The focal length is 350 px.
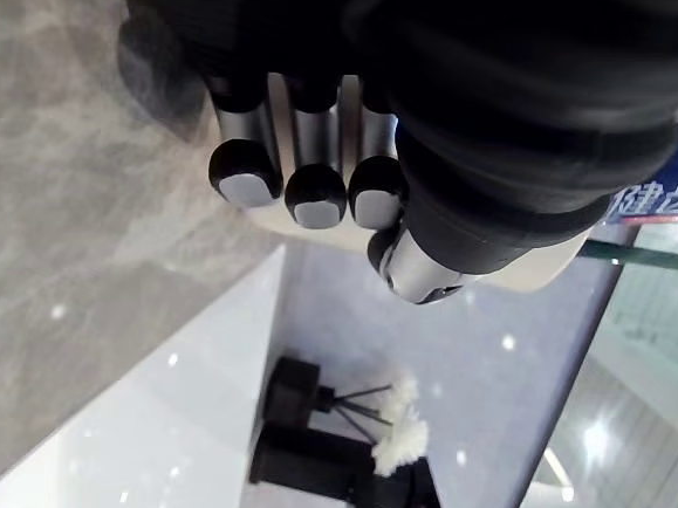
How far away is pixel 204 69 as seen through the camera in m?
0.082

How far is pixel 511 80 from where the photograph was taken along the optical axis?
0.050m

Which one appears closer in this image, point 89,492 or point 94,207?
point 94,207

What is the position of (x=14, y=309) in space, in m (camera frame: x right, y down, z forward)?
(-0.080, 0.014, 0.085)

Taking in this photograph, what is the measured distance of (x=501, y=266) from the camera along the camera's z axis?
0.278 ft

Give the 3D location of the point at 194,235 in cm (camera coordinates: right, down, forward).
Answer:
(-5.9, -0.7, 14.5)

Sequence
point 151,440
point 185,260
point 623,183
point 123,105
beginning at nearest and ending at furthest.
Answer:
1. point 623,183
2. point 123,105
3. point 185,260
4. point 151,440

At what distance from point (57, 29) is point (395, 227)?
8.7 cm

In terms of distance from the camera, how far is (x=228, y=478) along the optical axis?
0.258 metres

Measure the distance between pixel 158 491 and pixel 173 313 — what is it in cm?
18.3

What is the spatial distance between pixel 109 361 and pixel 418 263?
120mm

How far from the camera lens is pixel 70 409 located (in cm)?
12.2

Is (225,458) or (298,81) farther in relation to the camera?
(225,458)

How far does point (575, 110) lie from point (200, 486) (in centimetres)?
31.3

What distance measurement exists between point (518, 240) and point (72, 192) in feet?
0.337

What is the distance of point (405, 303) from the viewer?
0.331m

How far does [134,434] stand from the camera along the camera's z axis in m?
0.236

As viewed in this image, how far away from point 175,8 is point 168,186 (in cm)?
6.2

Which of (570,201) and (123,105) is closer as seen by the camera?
(570,201)

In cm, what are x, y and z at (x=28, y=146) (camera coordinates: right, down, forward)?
(-6.5, -2.2, 7.3)

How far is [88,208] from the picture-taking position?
9.3cm

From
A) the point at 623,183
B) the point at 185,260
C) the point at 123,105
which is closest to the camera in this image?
the point at 623,183

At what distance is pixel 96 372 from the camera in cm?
12.7
